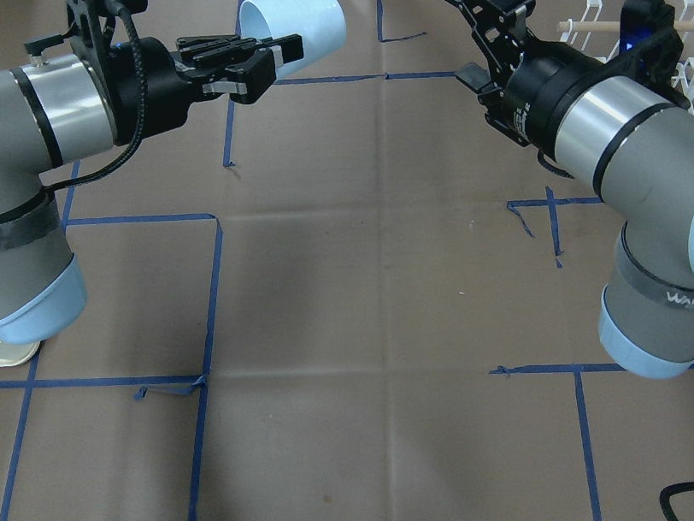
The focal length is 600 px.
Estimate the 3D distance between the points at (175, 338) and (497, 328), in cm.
44.1
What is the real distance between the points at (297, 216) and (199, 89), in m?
0.425
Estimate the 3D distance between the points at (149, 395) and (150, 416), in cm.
2.8
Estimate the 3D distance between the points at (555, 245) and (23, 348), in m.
0.741
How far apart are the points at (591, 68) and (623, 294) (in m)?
0.158
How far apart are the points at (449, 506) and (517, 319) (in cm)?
25.0
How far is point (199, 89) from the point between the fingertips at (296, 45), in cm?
12.1
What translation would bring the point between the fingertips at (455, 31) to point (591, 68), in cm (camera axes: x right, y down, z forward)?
7.6, 6.7, -12.9
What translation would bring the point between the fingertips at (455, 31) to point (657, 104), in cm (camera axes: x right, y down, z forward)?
10.3, 9.9, -16.8
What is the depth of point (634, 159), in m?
0.363
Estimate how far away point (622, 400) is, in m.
0.756
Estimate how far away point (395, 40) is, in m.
1.010
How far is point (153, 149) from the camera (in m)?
0.951
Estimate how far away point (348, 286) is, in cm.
83.9
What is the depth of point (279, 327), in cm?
82.2
